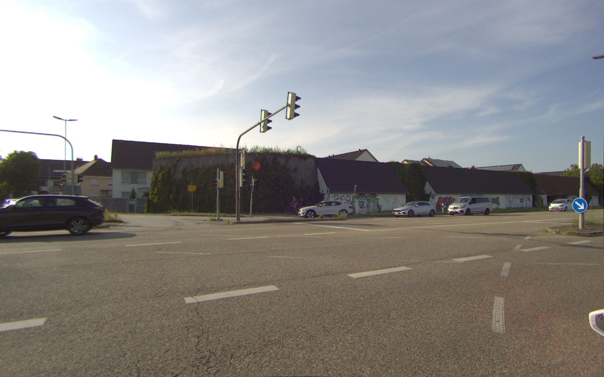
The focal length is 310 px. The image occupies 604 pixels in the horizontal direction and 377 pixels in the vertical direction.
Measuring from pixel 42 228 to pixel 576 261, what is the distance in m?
16.5

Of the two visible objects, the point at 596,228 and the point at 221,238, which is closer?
the point at 221,238

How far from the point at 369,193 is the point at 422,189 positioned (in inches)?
477

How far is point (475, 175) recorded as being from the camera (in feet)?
170

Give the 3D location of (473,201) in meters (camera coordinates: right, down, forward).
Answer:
(16.97, 1.07, 31.00)

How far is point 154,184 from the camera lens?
36.2 meters

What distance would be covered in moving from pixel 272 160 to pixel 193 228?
21.0 metres

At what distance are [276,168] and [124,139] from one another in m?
28.3

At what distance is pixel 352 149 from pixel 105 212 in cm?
5095

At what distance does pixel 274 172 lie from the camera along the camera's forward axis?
3360 cm

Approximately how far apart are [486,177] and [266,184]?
4012 cm

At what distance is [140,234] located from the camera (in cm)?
1136

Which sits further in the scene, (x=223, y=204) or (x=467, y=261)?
(x=223, y=204)

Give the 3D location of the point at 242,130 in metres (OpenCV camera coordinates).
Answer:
(-3.73, -3.47, 18.62)

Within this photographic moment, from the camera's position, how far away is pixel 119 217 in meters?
12.8

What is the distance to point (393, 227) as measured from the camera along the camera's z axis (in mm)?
13582

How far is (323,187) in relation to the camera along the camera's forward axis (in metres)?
35.5

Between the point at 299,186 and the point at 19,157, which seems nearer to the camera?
the point at 299,186

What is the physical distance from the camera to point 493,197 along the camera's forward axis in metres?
51.2

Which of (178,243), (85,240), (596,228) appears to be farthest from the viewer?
(596,228)

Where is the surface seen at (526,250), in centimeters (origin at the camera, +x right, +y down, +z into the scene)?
(577, 150, 806)

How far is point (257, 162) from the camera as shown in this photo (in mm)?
32986

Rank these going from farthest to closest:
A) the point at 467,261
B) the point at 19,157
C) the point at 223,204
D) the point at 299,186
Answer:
1. the point at 19,157
2. the point at 299,186
3. the point at 223,204
4. the point at 467,261
